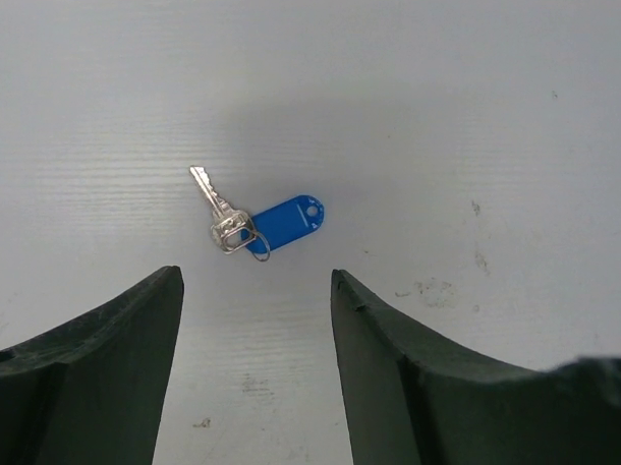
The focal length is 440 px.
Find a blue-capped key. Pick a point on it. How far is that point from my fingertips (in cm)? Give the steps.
Where the fingertips would meet: at (255, 276), depth ≈ 14.9 cm
Blue-capped key: at (292, 220), depth ≈ 24.9 cm
Ahead = object depth - fingertip depth = 24.9 - 14.9 = 10.0 cm
Right of the fingertips ≈ 1.8 cm
Down from the fingertips ≈ -2.0 cm
Distance = sqrt(ahead^2 + right^2 + down^2) = sqrt(10.0^2 + 1.8^2 + (-2.0)^2) = 10.4 cm
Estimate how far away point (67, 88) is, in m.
0.237
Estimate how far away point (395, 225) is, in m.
0.256
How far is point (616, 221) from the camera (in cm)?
26.2
